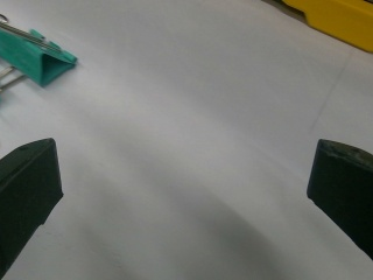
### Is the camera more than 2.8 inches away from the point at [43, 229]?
Yes

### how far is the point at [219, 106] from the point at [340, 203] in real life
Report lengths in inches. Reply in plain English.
The distance from the point at [340, 203] to the point at [219, 106] is 3.4 inches.

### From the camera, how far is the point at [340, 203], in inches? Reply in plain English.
The distance from the camera to the point at [340, 203] is 3.2 inches.

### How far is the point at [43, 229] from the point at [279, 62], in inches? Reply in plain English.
The distance separating the point at [43, 229] and the point at [279, 62] is roughly 6.9 inches.

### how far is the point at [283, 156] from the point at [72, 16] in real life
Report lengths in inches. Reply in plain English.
Straight-line distance, the point at [72, 16] to the point at [283, 156]: 6.7 inches.

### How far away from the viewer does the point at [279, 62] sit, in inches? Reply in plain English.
The point at [279, 62] appears at a camera distance of 7.3 inches.

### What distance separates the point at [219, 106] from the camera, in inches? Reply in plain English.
The camera is separated from the point at [219, 106] by 6.1 inches.

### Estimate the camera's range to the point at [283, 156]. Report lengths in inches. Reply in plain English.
Looking through the camera, the point at [283, 156] is about 5.6 inches away.

